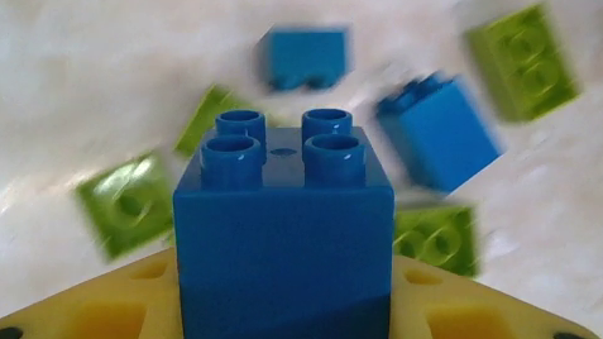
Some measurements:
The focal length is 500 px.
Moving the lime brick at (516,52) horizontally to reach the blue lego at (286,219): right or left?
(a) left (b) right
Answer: a
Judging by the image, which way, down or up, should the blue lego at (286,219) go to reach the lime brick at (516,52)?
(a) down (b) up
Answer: b
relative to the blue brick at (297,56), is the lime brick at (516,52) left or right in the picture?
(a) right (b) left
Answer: a
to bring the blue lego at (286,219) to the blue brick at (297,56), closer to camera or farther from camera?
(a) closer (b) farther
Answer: b
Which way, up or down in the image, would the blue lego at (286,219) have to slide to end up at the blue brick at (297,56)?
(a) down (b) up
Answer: b
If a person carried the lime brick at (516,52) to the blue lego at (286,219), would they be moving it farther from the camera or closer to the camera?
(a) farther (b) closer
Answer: b
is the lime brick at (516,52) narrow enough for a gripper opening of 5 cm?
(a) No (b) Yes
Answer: b
